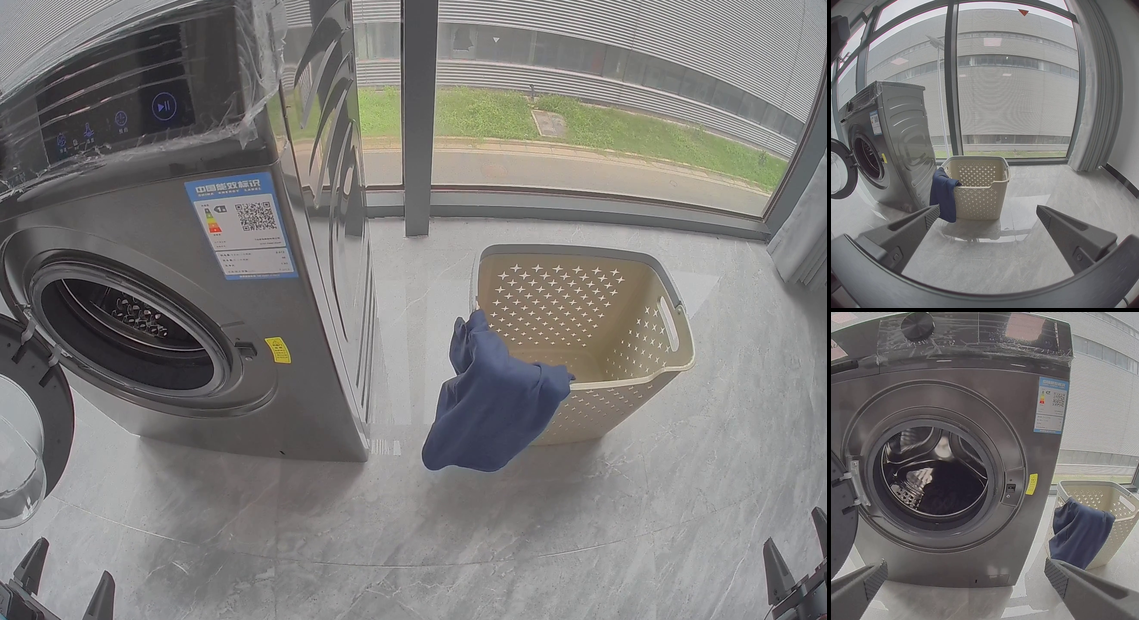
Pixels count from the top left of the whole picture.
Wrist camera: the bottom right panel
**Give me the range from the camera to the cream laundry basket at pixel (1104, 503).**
79.0 centimeters

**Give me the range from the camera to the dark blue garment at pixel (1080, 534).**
50.1 centimeters

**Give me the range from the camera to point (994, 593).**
54.9 centimeters

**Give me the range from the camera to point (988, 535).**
44.5 centimeters

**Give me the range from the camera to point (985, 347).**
26.2 centimeters

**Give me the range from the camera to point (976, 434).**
34.0 centimeters

